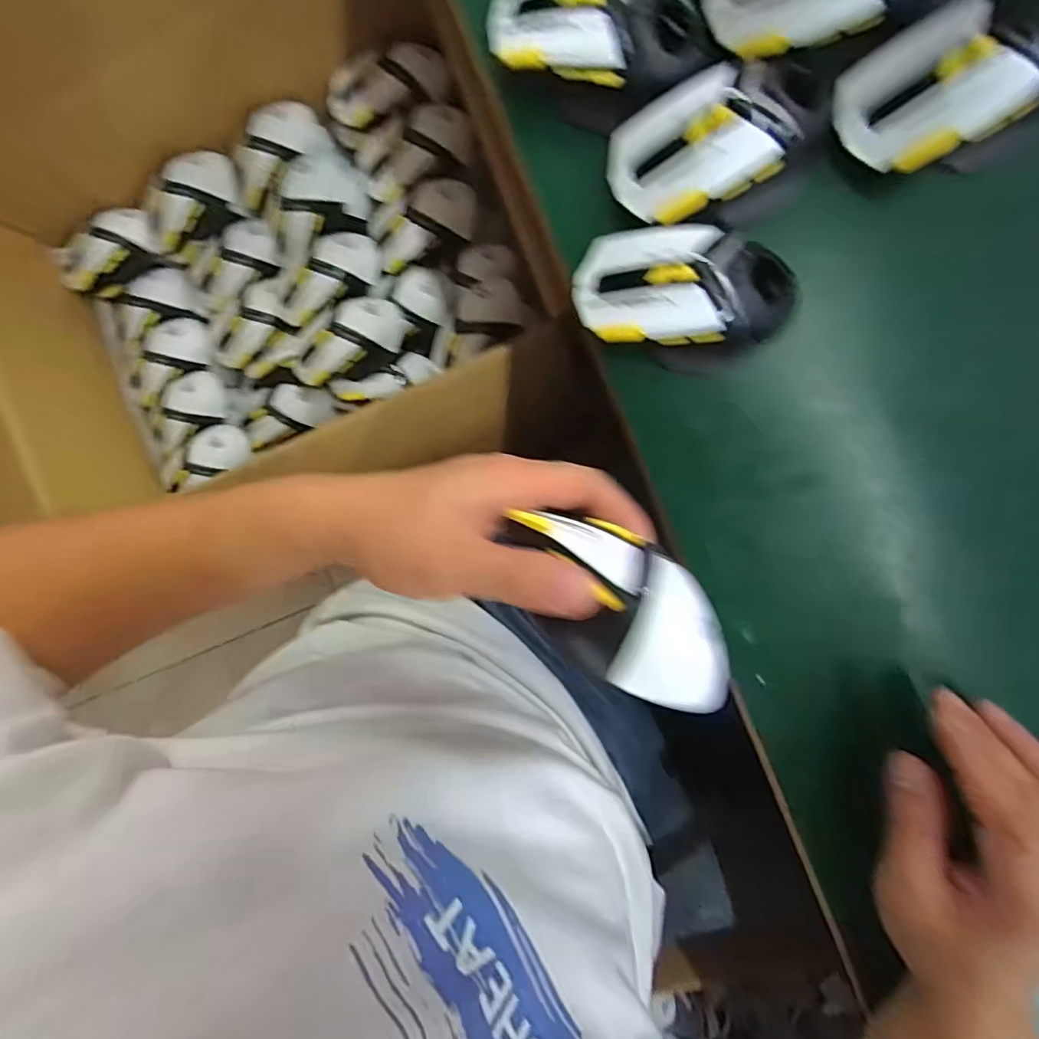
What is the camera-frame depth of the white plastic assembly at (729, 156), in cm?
30.5
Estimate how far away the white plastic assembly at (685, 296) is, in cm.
31.4
